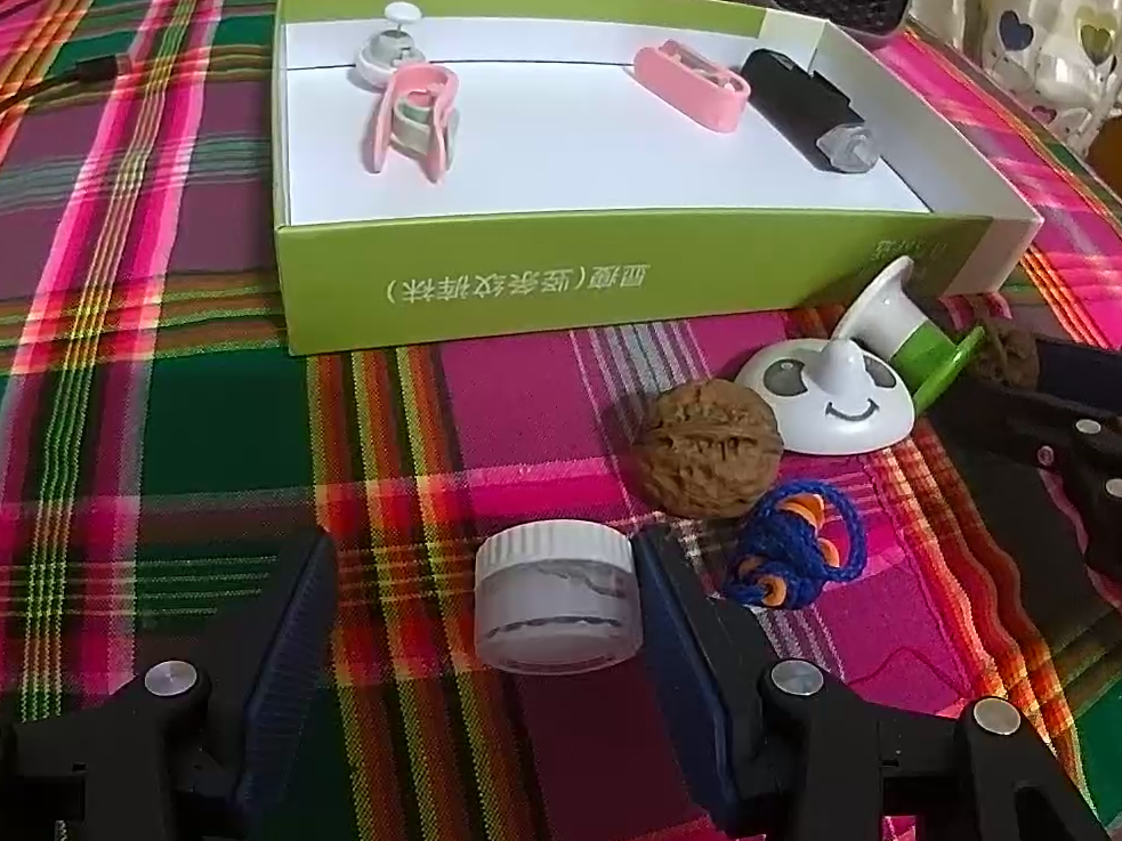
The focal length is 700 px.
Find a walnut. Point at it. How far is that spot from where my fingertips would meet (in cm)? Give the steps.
Where the fingertips would meet: pixel (479, 546), depth ≈ 13.1 cm
Walnut: pixel (705, 454), depth ≈ 12.7 cm
Forward = object depth - fingertip depth = 12.7 - 13.1 = -0.4 cm
Right of the fingertips ≈ 4.3 cm
Down from the fingertips ≈ -1.7 cm
Distance = √(forward² + right² + down²) = √((-0.4)² + 4.3² + (-1.7)²) = 4.6 cm
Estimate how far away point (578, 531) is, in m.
0.11
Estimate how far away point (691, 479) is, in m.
0.13
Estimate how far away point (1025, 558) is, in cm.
13.6
